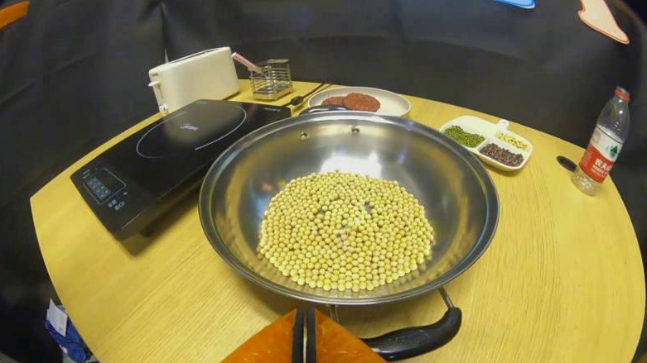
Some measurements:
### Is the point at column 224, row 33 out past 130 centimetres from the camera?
no

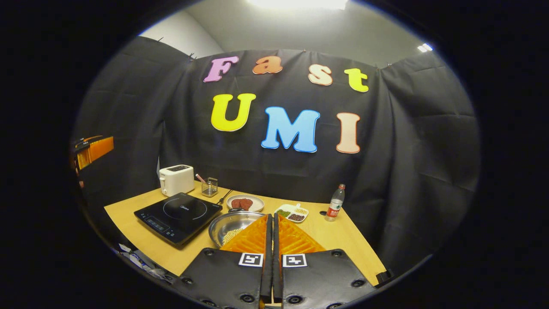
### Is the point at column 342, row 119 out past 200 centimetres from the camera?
no

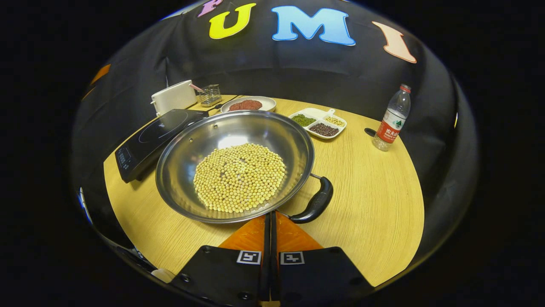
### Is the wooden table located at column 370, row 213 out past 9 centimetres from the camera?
yes

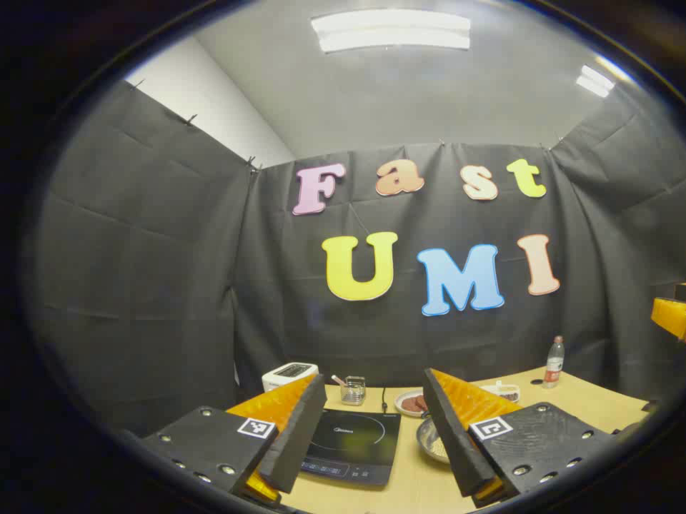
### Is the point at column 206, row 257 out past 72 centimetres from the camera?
yes

